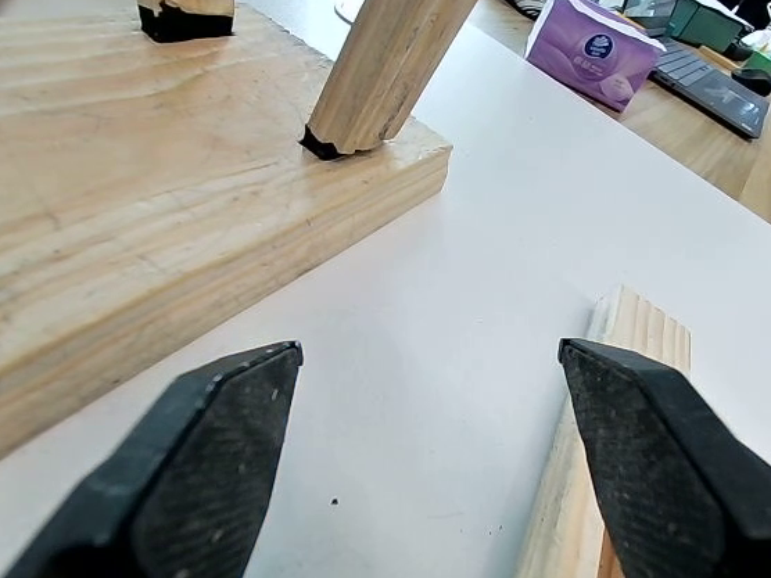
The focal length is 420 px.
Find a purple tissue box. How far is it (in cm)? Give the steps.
Location: (580, 42)
Edges: (538, 20), (644, 79)
Apparent span = sqrt((644 - 538)**2 + (79 - 20)**2) = 121 px
True span ~ 12.3 cm
Distance from the camera = focal length * true span / apparent span = 420 * 12.3 / 121 = 42.7 cm
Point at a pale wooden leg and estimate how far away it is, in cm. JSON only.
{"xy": [402, 35], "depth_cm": 12.8}
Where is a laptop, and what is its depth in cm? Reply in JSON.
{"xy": [682, 72], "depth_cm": 65.8}
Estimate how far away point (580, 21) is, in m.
0.41
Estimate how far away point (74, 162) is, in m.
0.12
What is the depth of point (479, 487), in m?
0.13
